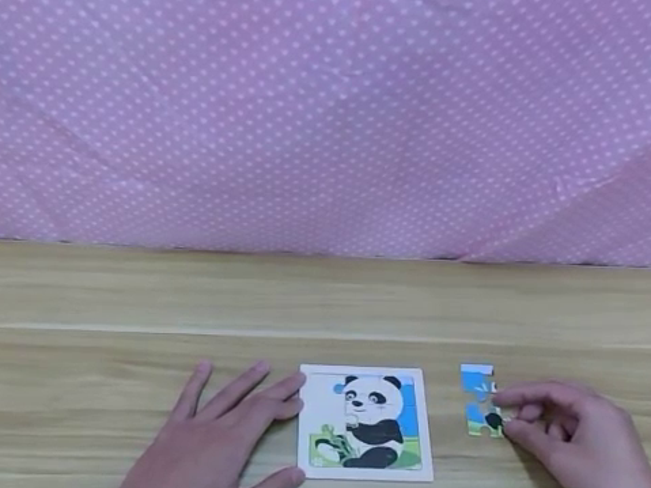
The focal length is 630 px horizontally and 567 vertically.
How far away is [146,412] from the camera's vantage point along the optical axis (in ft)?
1.679

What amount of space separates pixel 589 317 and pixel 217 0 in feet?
1.490

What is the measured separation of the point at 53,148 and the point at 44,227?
0.360 feet

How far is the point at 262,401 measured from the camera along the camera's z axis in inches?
19.51

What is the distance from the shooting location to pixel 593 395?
0.485 meters

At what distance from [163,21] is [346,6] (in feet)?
0.424

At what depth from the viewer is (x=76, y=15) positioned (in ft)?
1.457

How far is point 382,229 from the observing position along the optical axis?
0.611 metres

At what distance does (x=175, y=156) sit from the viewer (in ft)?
1.696

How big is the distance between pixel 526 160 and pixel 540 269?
0.551 ft

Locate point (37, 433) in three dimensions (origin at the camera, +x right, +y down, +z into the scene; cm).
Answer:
(-22.8, 16.7, 48.9)

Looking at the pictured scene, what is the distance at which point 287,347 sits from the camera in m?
0.555

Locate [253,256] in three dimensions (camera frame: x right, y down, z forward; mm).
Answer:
(-73, 15, 641)

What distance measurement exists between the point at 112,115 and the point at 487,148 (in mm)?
300

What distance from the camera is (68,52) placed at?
466 mm

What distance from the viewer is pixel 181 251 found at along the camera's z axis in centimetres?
63.6

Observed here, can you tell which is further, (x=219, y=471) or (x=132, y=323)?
(x=132, y=323)

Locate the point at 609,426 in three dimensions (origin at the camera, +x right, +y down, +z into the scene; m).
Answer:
(0.212, 0.151, 0.459)

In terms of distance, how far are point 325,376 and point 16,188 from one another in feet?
1.085
